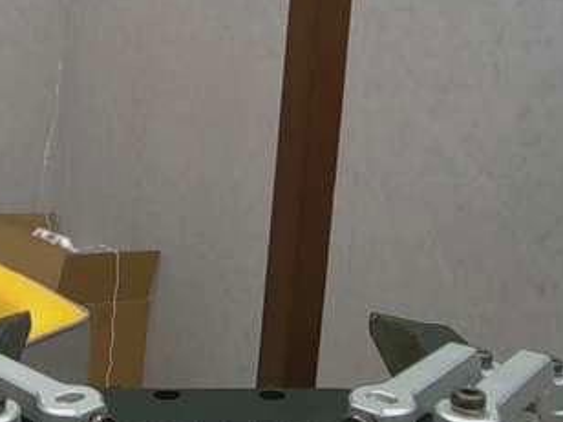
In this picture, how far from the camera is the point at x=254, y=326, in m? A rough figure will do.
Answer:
1.44 m
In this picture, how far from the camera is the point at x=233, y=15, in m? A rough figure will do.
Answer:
1.51 m
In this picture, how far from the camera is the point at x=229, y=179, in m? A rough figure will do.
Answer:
1.51 m
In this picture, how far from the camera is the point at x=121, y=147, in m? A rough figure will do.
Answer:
1.98 m
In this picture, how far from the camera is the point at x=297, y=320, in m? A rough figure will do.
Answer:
0.62 m
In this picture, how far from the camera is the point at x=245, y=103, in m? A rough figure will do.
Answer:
1.47 m
